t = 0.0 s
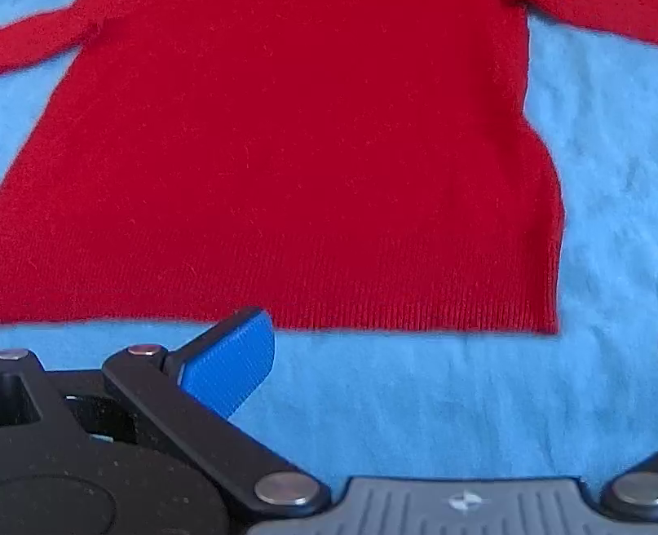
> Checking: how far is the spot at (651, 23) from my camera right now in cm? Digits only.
47.4
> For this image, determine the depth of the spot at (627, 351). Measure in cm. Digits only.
29.6
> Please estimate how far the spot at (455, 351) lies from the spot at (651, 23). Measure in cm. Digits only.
38.9
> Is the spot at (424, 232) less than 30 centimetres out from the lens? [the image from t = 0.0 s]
nope
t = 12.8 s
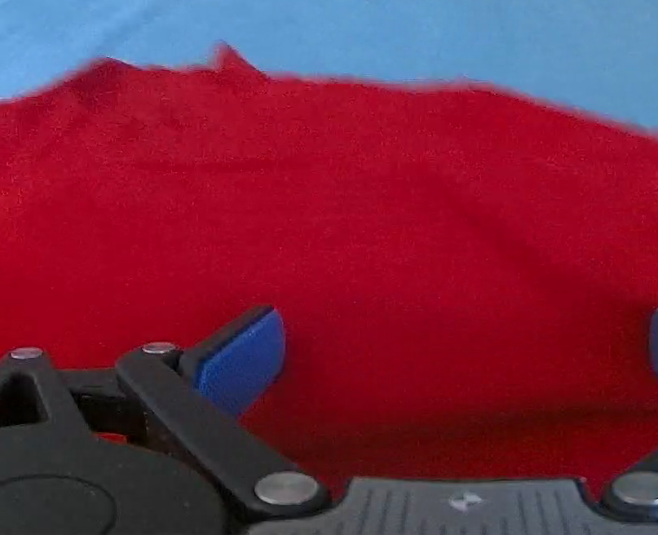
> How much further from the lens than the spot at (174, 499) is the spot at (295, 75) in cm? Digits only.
18.7
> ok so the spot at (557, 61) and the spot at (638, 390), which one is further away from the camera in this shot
spot at (557, 61)
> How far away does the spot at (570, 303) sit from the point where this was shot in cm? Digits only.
12.1
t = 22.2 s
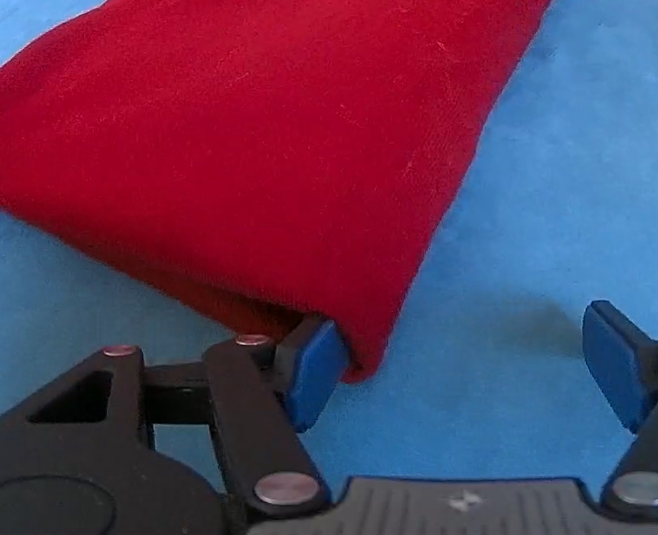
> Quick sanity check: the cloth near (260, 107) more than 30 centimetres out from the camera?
nope
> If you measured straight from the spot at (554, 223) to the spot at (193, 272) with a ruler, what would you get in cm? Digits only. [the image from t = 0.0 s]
22.9
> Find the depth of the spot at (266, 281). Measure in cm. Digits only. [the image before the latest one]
15.5
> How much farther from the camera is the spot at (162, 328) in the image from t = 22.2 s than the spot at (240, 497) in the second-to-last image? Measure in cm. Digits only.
9.8
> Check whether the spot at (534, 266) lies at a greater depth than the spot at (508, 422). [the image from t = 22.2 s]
yep
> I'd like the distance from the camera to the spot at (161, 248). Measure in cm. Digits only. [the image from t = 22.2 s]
15.8
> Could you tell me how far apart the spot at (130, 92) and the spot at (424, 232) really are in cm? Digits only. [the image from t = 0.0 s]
32.1
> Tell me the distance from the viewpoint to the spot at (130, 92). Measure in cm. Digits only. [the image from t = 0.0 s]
52.7
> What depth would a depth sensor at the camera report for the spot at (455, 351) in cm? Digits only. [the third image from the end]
31.9
